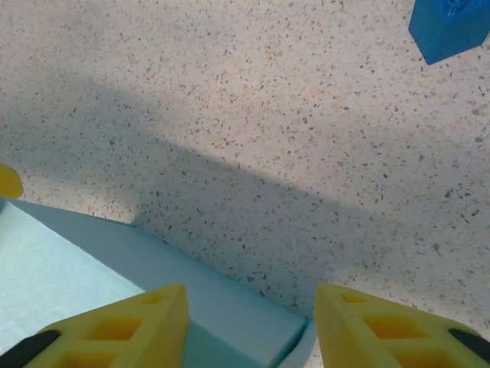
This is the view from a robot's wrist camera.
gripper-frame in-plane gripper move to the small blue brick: Right: 107mm, then up: 78mm
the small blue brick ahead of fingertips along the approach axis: 115mm
